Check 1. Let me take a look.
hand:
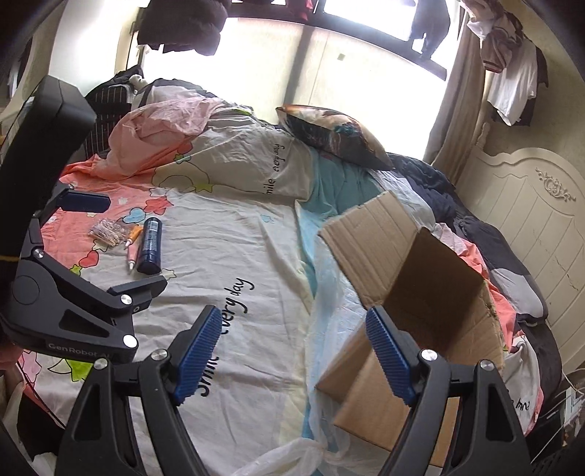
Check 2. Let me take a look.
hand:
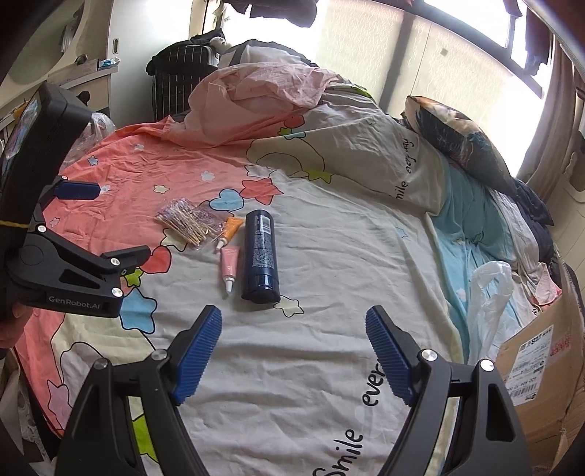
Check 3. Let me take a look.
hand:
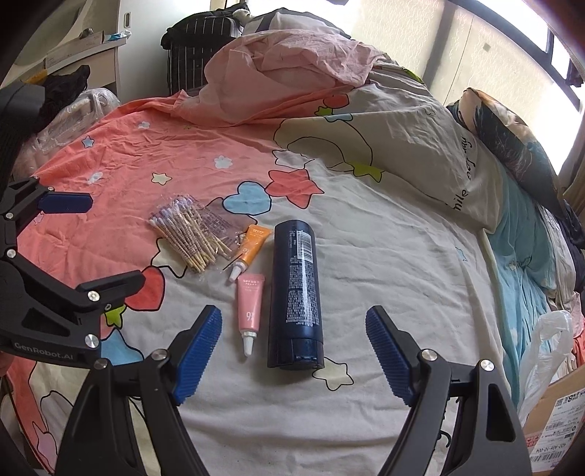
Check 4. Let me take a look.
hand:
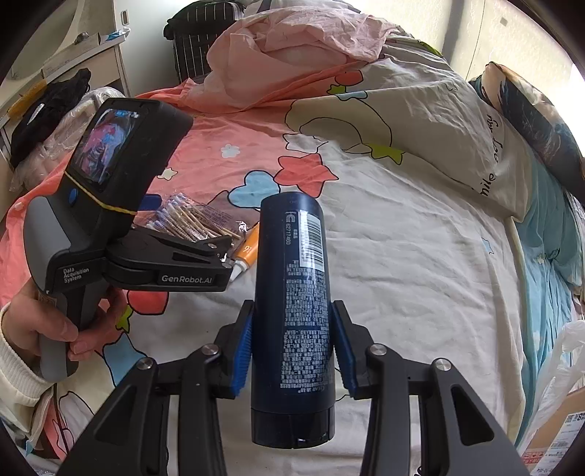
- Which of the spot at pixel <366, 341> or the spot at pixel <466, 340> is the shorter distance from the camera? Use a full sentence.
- For the spot at pixel <366, 341> versus the spot at pixel <466, 340>, closer to the camera is the spot at pixel <366, 341>.
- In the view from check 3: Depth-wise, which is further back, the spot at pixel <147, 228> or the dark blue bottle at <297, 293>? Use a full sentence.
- Between the spot at pixel <147, 228> and the dark blue bottle at <297, 293>, the more distant from the lens is the spot at pixel <147, 228>.
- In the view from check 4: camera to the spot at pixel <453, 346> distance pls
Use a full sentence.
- In camera coordinates, the spot at pixel <453, 346> has a depth of 6.3 inches.
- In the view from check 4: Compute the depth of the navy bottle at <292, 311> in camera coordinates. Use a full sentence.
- The range from the camera to the navy bottle at <292, 311> is 3.8 inches.
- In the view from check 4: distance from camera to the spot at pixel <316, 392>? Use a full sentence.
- Looking through the camera, the spot at pixel <316, 392> is about 3.2 inches away.
